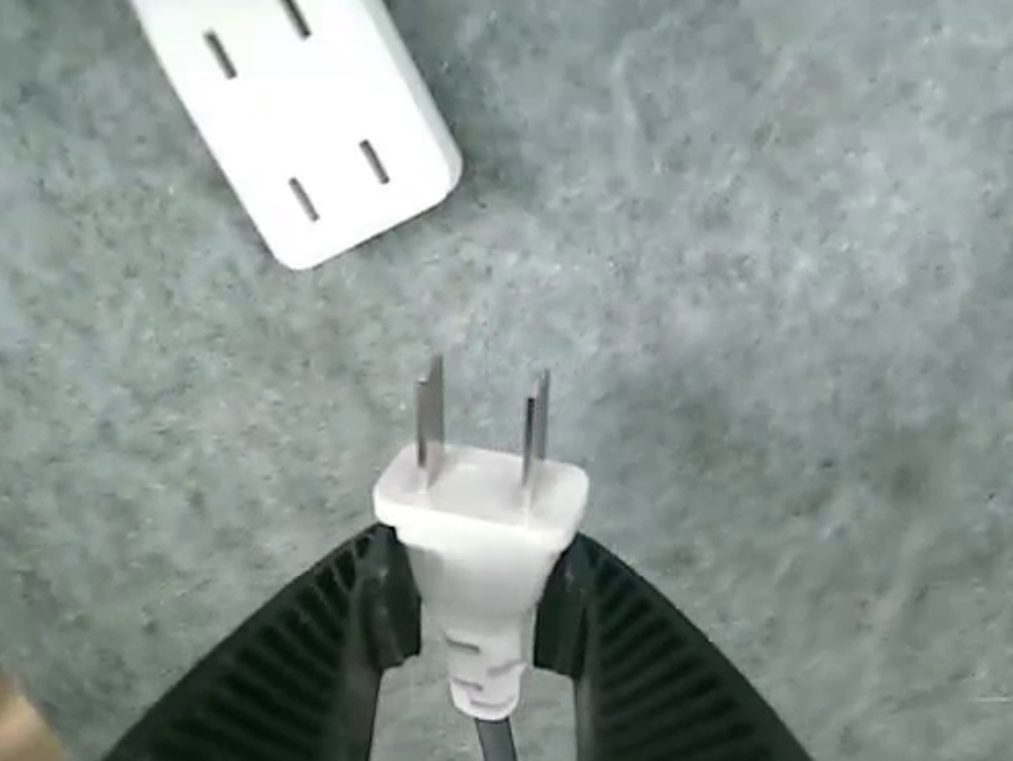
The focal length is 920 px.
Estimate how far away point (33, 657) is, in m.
0.193
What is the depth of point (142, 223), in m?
0.157
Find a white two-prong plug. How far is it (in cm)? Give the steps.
Location: (485, 519)
Edge pixels: (375, 499), (554, 561)
Size in pixels = √((554 − 375)² + (561 − 499)²) = 189 px
Actual size ≈ 2.3 cm
Depth = focal length × actual size / size in pixels = 920 × 2.3 / 189 = 11.2 cm
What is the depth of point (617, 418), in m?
0.175
